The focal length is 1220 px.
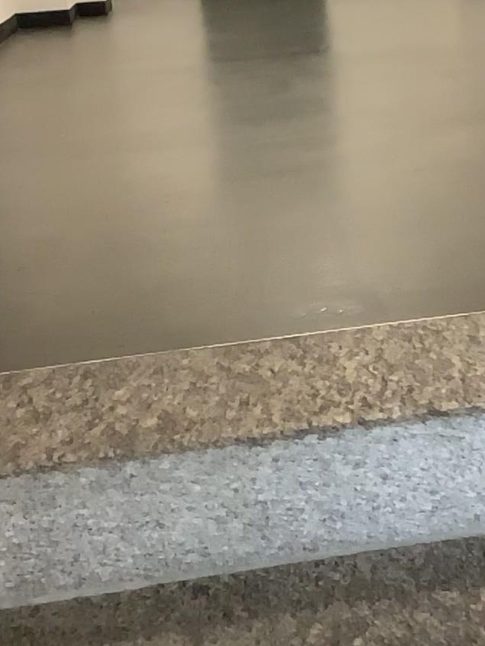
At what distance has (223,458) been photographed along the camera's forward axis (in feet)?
4.49

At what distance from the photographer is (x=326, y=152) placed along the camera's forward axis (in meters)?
2.82

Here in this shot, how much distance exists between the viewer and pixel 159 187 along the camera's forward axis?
2.62m

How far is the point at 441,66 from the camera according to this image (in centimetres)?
396

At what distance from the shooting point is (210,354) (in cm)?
157

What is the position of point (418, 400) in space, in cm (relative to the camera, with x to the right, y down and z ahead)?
(20, 9, 140)

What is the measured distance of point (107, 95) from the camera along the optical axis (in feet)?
13.3

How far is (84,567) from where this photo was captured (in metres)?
1.39

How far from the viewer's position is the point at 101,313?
181 centimetres

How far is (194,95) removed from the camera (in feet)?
12.7
